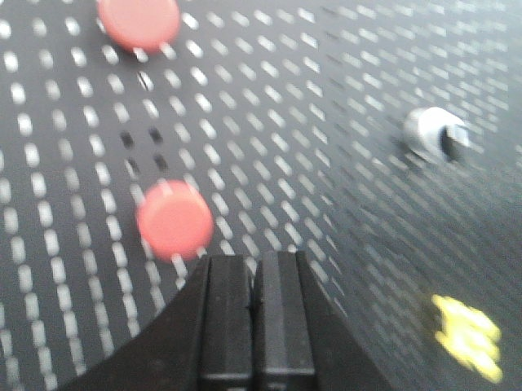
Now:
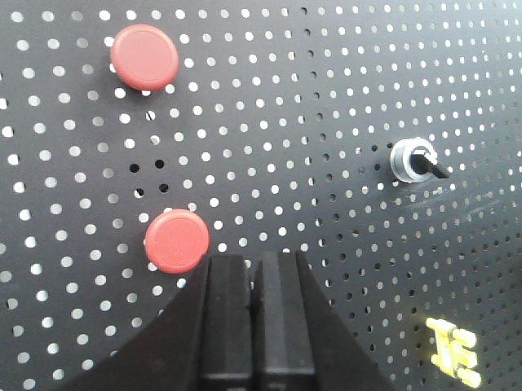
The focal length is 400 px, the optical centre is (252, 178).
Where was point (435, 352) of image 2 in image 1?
[440, 329]
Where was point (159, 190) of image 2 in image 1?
[155, 163]
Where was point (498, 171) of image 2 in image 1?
[518, 143]
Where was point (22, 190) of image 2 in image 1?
[1, 163]
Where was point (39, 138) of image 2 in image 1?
[18, 105]
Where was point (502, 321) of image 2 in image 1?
[508, 297]
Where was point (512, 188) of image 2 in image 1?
out of view
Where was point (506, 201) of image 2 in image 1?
out of view
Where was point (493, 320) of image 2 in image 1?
[500, 297]
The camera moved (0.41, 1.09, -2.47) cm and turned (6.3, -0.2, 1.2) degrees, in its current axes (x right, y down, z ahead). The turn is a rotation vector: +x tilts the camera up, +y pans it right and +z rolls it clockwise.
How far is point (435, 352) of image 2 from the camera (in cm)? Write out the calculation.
In image 1: (440, 329)
Lens distortion: small
Without the rotation = (440, 329) rotated by (-6.3, 0.2, -1.2) degrees = (455, 378)
Disparity in y = 378 − 352 = 26 px
Pixels from centre = 378 − 178 = 200 px
Depth = (focal length × move down − pixels from centre × move ahead) ÷ disparity = (400 × 1.09 − 200 × (-2.47)) ÷ 26 = (436 − (-494)) ÷ 26 = 930 ÷ 26 = 35.8 cm
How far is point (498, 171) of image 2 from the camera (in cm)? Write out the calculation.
In image 1: (518, 143)
Lens distortion: small
Without the rotation = (518, 143) rotated by (-6.3, 0.2, -1.2) degrees = (519, 181)
Disparity in x = 519 − 498 = 21 px
Pixels from centre = 519 − 252 = 267 px
Depth = (focal length × move right − pixels from centre × move ahead) ÷ disparity = (400 × 0.41 − 267 × (-2.47)) ÷ 21 = (164 − (-659.49)) ÷ 21 = 823.49 ÷ 21 = 39.2 cm
